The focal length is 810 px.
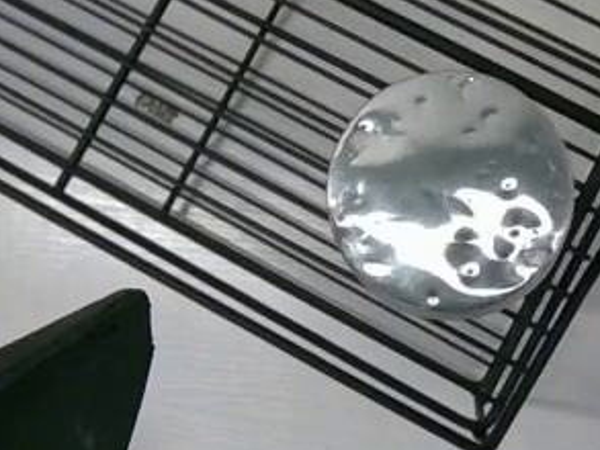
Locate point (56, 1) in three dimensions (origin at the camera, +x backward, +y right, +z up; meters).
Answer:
(-0.519, -0.150, 0.140)

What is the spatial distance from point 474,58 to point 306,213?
0.259 m

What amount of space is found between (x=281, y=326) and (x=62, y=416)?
0.363 meters

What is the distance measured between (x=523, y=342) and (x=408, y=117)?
296 mm

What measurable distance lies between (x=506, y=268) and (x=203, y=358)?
337 mm

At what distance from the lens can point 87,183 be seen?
0.511 metres

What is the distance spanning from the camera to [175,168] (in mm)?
499

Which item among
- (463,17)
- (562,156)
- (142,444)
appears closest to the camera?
(562,156)

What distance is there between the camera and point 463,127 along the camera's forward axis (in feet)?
0.591

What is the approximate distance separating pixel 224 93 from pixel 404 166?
1.072ft

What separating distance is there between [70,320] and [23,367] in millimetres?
23

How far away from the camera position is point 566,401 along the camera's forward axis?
17.58 inches

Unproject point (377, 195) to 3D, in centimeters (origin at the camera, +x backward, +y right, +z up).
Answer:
(-18.2, 1.8, 0.7)

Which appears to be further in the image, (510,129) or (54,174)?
(54,174)

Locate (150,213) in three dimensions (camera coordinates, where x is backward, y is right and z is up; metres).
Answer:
(-0.493, -0.087, 0.007)

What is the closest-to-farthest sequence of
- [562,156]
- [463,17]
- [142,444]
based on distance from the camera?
[562,156]
[463,17]
[142,444]

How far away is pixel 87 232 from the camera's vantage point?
13.13 inches

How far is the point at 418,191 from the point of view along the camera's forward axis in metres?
0.181

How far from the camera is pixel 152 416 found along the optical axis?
495mm

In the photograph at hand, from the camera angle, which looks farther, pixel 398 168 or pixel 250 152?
pixel 250 152

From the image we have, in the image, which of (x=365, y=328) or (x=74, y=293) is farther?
(x=74, y=293)

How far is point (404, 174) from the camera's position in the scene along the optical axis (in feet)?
0.596

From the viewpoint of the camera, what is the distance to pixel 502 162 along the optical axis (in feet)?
0.584
